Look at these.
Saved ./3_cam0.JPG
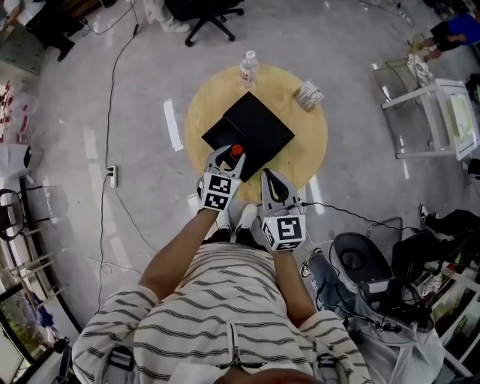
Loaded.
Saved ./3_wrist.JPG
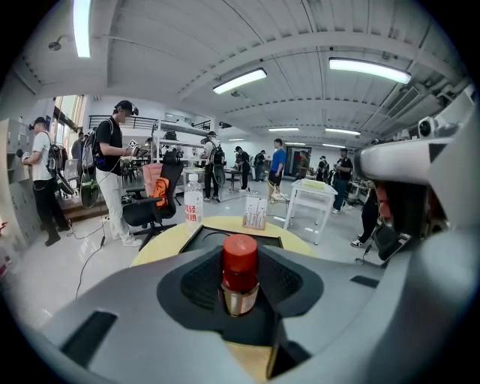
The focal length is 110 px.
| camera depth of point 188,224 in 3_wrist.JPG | 0.4 m |
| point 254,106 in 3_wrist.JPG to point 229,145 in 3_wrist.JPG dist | 2.5 m |
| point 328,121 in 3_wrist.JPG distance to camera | 3.0 m |
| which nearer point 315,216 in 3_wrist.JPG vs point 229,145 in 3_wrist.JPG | point 315,216 in 3_wrist.JPG |
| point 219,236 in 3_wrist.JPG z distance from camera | 0.3 m |
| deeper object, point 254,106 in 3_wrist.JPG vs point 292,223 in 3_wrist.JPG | point 254,106 in 3_wrist.JPG |
